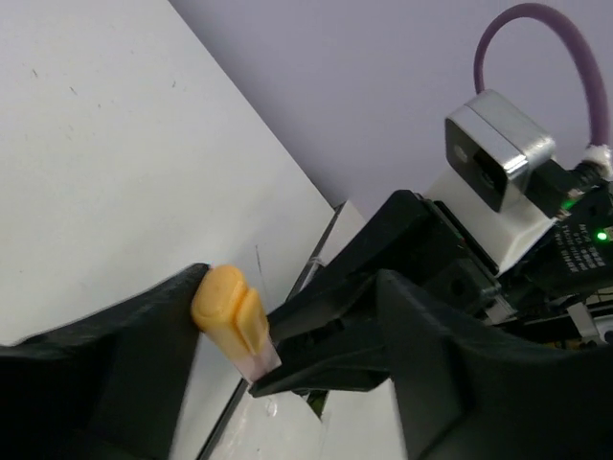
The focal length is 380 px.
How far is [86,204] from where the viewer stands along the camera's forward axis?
0.387 m

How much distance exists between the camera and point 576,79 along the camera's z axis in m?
0.494

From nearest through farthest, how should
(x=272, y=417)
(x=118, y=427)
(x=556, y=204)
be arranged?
(x=118, y=427) < (x=556, y=204) < (x=272, y=417)

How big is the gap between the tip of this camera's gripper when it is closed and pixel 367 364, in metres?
0.078

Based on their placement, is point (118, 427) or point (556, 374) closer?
point (556, 374)

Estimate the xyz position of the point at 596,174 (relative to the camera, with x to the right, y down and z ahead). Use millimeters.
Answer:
(121, -24, 155)

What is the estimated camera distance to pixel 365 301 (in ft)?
0.753

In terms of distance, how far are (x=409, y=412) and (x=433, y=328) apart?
0.023m

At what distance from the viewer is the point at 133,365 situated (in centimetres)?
7.8

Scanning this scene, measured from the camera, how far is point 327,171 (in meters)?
0.732

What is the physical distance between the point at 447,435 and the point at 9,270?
0.375 metres

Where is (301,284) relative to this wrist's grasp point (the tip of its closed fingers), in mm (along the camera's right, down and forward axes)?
(-2, 61, 426)

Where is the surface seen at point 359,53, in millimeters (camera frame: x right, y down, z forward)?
(83, -283, 588)

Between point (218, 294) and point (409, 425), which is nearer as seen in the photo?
point (409, 425)

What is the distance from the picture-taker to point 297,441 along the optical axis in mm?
461

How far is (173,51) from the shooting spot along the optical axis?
22.28 inches

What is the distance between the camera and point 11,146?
0.356 meters

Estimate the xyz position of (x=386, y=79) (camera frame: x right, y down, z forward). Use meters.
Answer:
(0.127, -0.246, 0.596)

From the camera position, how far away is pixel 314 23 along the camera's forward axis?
1.919 ft

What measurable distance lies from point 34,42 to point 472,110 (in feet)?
1.559

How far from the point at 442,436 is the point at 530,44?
57.3cm

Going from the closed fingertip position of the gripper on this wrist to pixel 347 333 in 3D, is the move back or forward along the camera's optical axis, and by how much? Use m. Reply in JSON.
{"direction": "forward", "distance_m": 0.038}

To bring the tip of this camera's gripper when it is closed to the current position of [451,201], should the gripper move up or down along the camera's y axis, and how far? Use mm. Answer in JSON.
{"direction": "up", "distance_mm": 33}

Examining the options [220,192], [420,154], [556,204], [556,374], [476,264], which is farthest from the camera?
[420,154]

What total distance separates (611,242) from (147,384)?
0.227 metres

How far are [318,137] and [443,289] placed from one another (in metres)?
0.563
